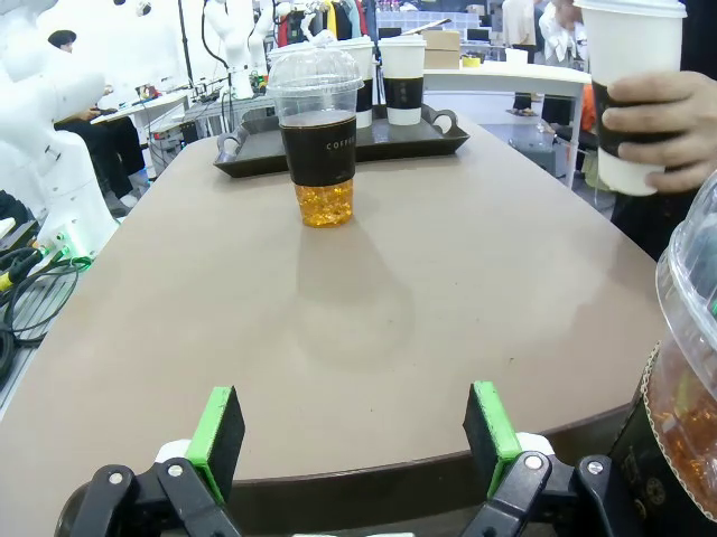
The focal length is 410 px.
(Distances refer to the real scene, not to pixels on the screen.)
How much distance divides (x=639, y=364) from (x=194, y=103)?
267.0 centimetres

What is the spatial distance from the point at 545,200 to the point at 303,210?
11.07 inches

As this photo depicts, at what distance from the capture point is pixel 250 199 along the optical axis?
19.69 inches

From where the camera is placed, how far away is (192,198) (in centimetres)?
52.6

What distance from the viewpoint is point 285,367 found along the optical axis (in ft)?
0.854

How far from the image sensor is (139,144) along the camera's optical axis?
7.372 ft

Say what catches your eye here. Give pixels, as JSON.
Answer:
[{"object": "clear cup", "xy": [317, 134]}]

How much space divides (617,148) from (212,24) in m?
2.468

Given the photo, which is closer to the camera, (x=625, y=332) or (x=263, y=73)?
(x=625, y=332)

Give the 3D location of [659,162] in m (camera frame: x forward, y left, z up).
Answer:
(0.192, -0.181, 0.071)

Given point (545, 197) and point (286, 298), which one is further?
point (545, 197)

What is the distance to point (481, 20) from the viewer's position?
16.096 ft

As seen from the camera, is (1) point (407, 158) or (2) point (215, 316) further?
(1) point (407, 158)

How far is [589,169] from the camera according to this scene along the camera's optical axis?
252.3 cm

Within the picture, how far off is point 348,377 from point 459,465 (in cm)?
10.2

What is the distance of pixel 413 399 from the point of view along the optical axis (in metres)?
0.232

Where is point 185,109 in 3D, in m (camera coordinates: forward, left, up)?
(2.287, 1.119, 1.096)

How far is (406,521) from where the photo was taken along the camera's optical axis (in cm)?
16.6
